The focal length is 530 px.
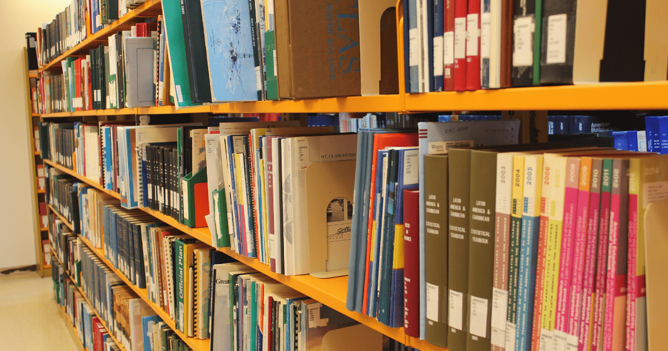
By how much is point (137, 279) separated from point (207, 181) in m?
0.87

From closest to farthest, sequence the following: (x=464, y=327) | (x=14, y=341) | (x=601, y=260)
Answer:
(x=601, y=260) < (x=464, y=327) < (x=14, y=341)

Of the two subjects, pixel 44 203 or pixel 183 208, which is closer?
pixel 183 208

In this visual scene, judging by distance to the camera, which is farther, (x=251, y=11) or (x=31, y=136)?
(x=31, y=136)

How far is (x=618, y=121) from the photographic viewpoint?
157cm

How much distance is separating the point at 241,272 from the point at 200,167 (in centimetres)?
41

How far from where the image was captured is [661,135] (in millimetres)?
1159

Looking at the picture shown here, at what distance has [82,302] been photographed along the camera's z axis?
3.49 m

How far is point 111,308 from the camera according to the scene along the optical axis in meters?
2.79

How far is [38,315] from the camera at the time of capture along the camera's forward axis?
167 inches

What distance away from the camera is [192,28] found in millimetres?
1377

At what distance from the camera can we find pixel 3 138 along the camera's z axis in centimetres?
505

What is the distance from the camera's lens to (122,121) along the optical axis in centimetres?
275

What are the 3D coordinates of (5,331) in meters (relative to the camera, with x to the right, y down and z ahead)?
(-2.41, 1.14, 3.93)

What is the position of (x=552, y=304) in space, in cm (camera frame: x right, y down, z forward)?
(27, 16, 65)

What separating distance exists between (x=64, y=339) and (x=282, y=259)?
128 inches

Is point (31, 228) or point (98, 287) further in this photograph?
point (31, 228)

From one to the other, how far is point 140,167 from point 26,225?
3.89 meters

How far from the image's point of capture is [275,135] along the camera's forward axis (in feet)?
4.15

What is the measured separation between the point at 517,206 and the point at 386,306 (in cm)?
34

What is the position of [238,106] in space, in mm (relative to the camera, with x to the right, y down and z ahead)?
(-248, -180, 1387)

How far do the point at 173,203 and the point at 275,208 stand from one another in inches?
30.5

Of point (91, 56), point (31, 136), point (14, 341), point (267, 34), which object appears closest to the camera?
point (267, 34)
